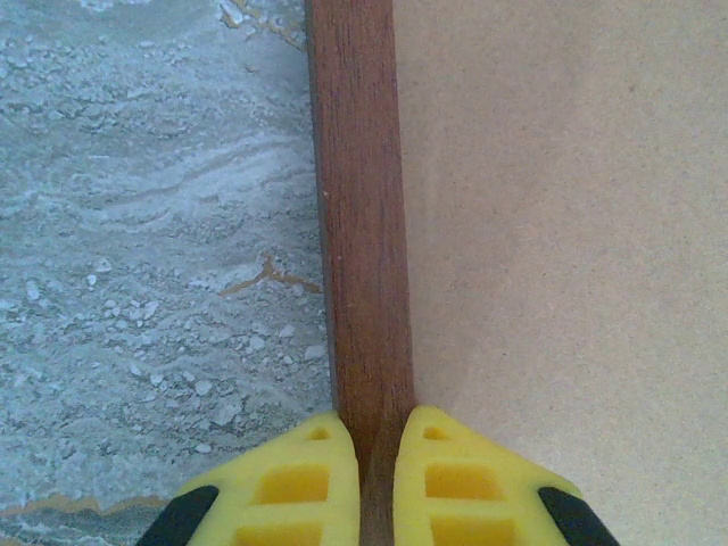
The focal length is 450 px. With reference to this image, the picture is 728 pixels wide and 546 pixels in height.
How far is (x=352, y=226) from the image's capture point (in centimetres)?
8.3

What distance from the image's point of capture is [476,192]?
10.1 cm

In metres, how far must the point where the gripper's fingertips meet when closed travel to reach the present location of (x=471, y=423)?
0.026

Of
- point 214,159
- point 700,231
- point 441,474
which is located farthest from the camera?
point 700,231

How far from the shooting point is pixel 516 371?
4.20 inches

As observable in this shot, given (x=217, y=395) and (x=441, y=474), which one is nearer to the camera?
(x=441, y=474)

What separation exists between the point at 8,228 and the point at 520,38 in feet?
0.374

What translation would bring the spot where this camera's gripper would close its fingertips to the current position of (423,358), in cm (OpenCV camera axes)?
(1.1, -1.6, 0.9)

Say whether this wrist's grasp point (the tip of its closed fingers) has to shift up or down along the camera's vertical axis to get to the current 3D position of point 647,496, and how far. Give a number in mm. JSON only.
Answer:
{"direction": "down", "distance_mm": 24}

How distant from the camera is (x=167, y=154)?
89 millimetres

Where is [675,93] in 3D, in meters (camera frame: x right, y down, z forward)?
(0.075, -0.044, 0.108)

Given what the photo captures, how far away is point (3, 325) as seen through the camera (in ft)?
0.283

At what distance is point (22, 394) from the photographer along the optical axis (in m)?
0.088

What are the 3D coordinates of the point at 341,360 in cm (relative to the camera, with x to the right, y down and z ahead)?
(-0.5, 1.6, 8.4)

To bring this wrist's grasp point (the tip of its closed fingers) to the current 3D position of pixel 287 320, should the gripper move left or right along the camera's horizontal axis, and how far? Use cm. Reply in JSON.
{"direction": "left", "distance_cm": 1.9}

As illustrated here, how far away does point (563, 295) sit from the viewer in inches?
4.22

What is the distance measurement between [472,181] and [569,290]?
3.6cm

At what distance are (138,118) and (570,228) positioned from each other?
0.098m

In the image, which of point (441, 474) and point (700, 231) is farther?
point (700, 231)

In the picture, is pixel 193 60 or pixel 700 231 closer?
pixel 193 60

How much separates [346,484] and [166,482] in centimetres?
5.2

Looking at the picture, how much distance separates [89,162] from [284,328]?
51 mm

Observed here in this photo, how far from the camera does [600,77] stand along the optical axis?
0.342 ft

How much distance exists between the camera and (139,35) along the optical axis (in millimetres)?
87

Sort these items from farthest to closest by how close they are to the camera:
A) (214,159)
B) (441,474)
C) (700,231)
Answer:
(700,231) > (214,159) > (441,474)

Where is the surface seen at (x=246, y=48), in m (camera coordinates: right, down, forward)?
(-0.025, -0.046, 0.090)

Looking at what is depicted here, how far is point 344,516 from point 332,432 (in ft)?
0.082
